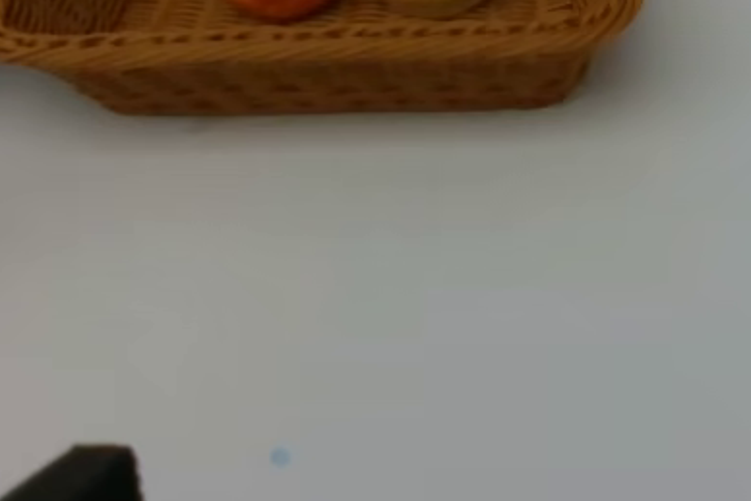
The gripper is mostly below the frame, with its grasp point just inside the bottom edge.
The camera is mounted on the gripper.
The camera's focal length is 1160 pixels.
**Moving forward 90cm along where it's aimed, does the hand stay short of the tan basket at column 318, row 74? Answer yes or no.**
No.

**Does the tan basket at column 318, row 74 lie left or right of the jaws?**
Left.

